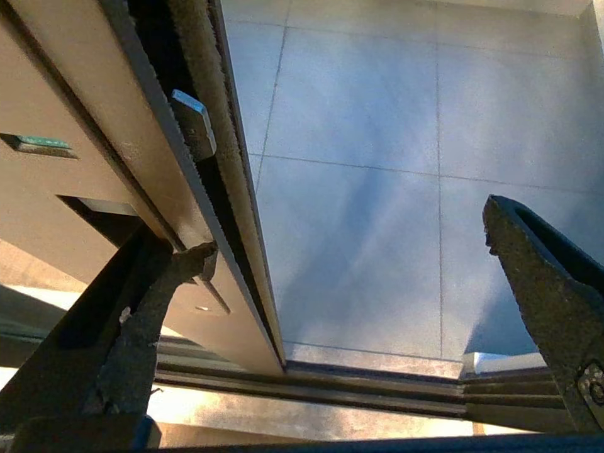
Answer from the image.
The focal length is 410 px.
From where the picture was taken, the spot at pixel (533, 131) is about 56.7 in away.
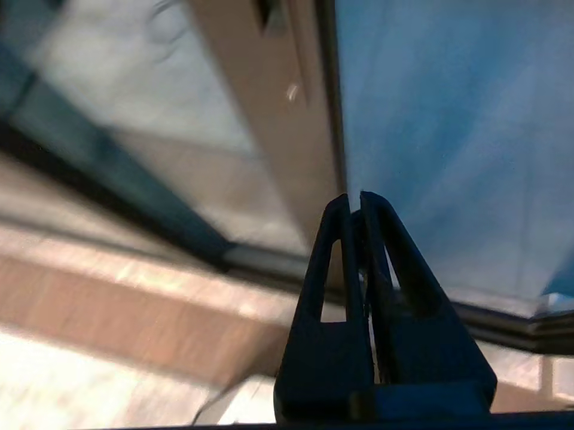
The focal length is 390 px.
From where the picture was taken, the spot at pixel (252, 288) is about 52.8 in away.
